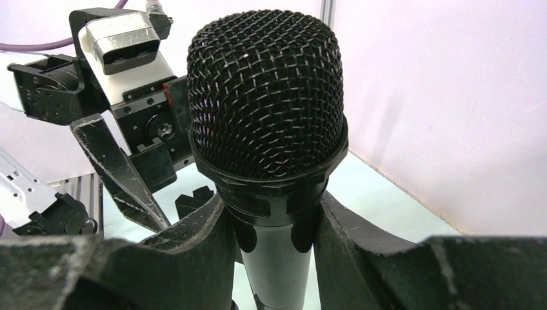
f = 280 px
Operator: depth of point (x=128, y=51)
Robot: 20cm
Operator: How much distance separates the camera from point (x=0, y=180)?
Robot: 40cm
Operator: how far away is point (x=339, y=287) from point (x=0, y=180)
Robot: 52cm
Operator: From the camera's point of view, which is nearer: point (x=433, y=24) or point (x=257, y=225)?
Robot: point (x=257, y=225)
